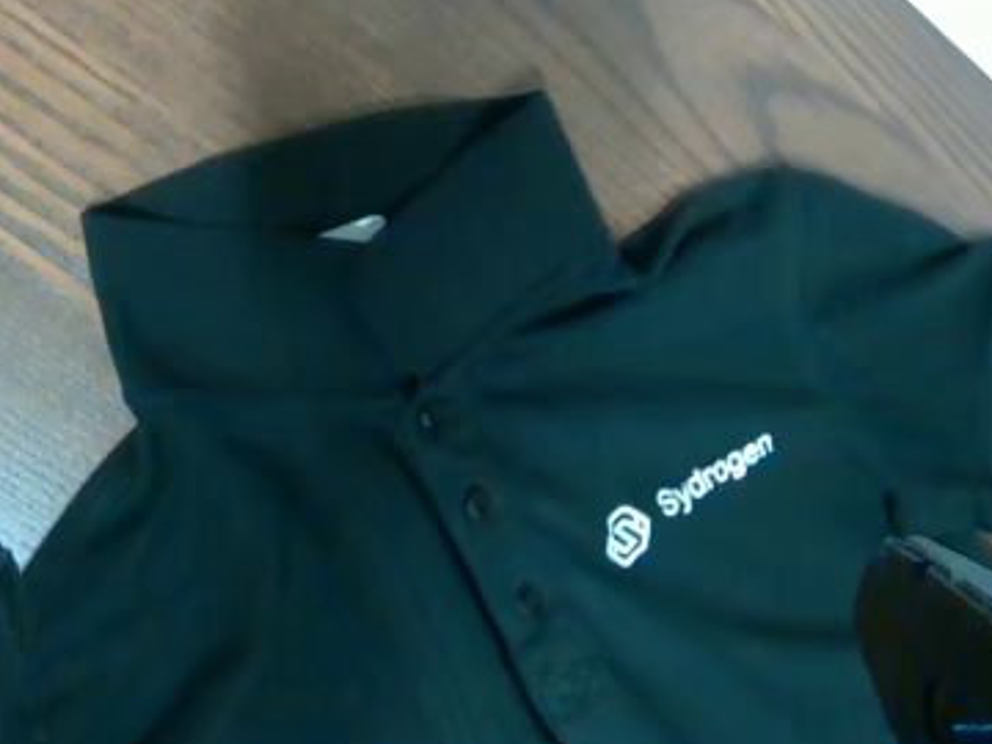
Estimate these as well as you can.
In the camera image, with column numbers increasing rightward, does the collar have a smaller or larger column number than the gripper?
A. smaller
B. larger
Answer: A
If only the collar can be moved, which way, left or right, should it go in the camera image to line up with the gripper?
A. left
B. right
Answer: B
